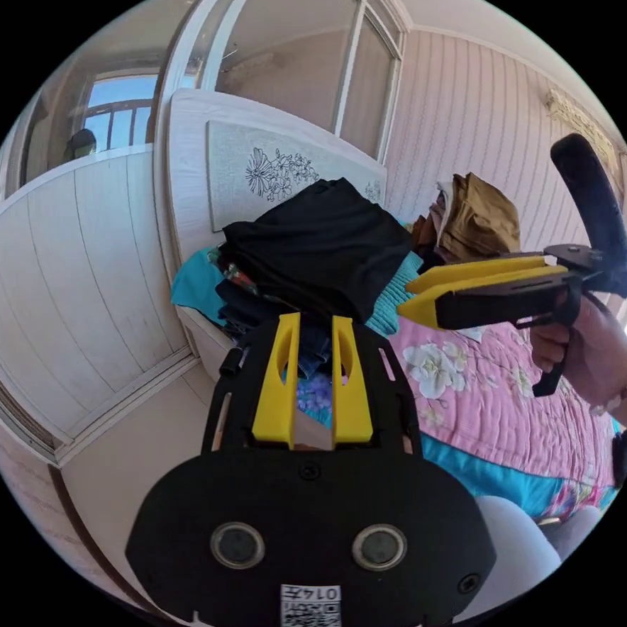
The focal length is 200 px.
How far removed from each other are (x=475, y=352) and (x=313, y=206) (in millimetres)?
550

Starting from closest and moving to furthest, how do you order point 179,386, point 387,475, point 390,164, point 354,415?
point 387,475, point 354,415, point 179,386, point 390,164

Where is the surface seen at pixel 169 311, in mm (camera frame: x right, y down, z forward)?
(-470, -6, 557)

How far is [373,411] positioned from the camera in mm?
67

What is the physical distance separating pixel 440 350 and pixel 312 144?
1101 mm

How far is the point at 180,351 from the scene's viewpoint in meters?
0.66

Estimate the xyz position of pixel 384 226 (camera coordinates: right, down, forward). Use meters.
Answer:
(0.122, -0.149, 0.312)

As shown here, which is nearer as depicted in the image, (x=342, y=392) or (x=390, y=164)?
(x=342, y=392)

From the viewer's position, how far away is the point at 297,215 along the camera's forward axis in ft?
0.96

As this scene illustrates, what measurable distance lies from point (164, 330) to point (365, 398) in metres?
0.72

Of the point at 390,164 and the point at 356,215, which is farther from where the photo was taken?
the point at 390,164

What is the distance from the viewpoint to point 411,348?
447 mm

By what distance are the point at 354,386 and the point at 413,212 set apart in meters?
2.64

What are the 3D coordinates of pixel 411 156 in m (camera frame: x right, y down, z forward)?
(1.133, -1.840, 1.738)

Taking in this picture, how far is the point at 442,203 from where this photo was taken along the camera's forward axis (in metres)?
0.47

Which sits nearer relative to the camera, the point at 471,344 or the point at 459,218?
the point at 459,218

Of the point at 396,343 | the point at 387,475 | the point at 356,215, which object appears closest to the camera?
the point at 387,475

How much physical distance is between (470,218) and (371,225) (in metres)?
0.26

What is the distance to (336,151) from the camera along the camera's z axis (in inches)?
40.42

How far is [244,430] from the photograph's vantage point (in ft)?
0.20

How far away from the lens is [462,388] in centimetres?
37.0

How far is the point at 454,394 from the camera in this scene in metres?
0.36

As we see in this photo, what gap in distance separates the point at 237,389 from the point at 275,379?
0.053 ft
